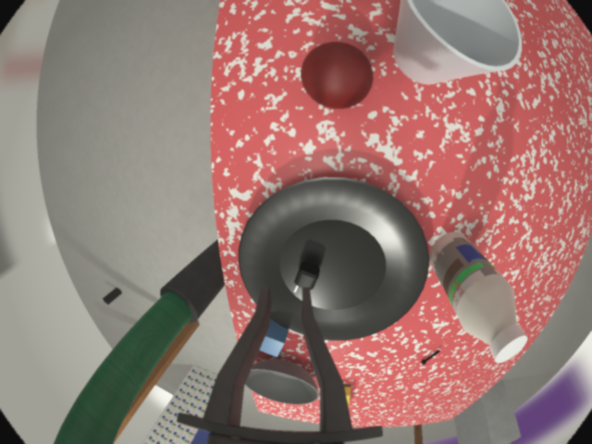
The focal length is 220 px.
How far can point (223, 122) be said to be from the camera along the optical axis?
0.730 ft

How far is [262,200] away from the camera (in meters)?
0.25

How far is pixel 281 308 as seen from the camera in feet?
0.93

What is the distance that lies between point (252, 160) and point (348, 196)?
0.363 ft

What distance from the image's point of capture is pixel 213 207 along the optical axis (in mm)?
1074

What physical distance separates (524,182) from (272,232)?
0.33m

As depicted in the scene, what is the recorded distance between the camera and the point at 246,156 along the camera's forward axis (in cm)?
23.2

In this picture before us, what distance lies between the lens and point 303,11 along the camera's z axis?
0.515ft

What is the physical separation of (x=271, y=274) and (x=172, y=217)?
114.7 centimetres

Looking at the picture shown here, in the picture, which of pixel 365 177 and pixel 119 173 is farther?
pixel 119 173

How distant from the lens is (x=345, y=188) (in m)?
0.20

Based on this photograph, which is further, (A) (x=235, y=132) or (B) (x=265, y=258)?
(B) (x=265, y=258)

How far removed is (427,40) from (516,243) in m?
0.29

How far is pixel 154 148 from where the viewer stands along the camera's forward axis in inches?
40.43

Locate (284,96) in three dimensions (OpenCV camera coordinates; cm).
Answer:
(-1.2, -13.0, 20.0)

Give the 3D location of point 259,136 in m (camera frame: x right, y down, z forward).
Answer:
(-0.040, -0.093, 0.221)
